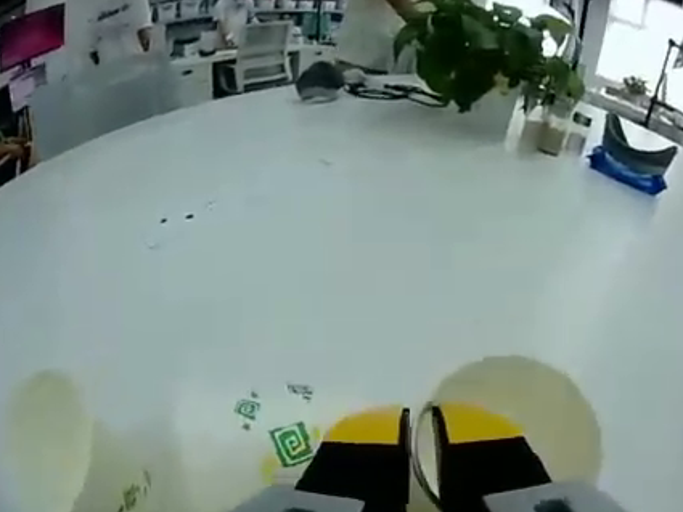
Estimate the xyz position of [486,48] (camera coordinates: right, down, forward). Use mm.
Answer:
(221, -346, 449)

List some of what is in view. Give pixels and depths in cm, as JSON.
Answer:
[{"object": "green logo", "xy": [291, 443], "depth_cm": 12.0}, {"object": "green potted plant", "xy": [478, 42], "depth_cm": 44.8}]

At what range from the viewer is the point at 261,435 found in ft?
0.39

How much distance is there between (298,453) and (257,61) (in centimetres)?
287.8

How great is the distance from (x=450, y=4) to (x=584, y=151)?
435 millimetres

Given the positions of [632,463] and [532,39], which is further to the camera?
[532,39]

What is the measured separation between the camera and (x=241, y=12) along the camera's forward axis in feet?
9.92

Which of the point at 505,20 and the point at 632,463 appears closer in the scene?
the point at 632,463

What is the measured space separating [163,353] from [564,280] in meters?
0.35

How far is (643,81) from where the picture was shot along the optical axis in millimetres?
2311

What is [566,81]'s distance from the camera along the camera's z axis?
0.47 m

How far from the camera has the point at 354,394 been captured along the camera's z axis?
0.20m

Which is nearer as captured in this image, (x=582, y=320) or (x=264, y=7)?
(x=582, y=320)

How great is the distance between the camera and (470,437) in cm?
7.6

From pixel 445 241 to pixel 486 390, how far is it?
0.738 feet

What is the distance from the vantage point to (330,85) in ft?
2.48

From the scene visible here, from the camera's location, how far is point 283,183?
42.2cm

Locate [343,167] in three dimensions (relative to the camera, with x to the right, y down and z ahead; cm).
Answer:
(0.0, -12.1, 45.9)
